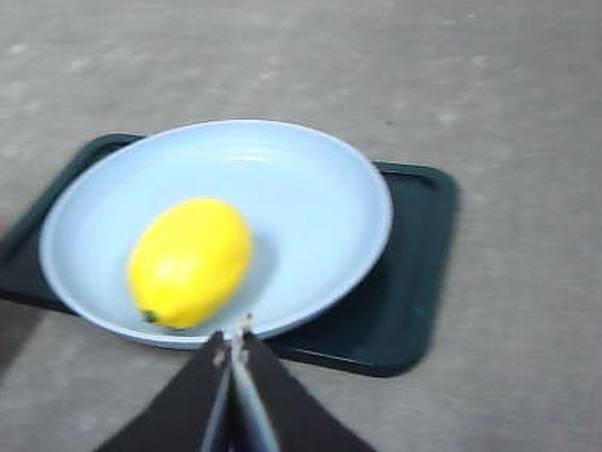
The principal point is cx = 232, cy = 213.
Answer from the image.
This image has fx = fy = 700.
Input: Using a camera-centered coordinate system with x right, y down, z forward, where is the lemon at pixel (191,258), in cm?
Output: [-2.0, 2.2, 34.4]
